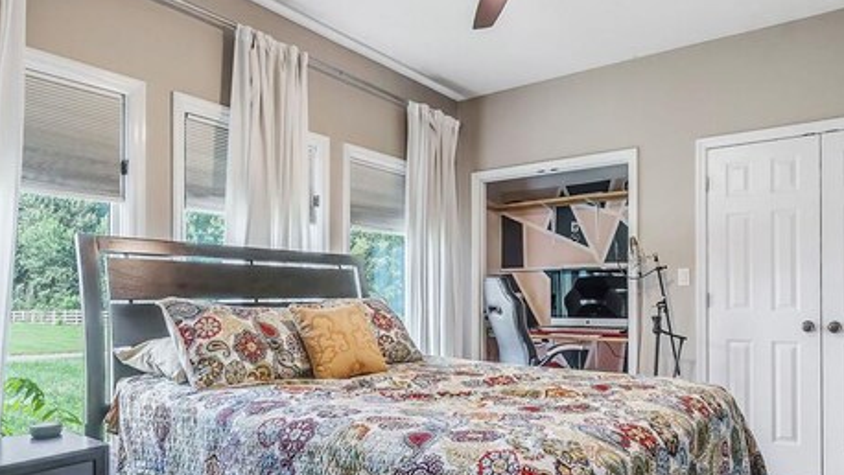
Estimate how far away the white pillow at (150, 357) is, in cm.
241.8
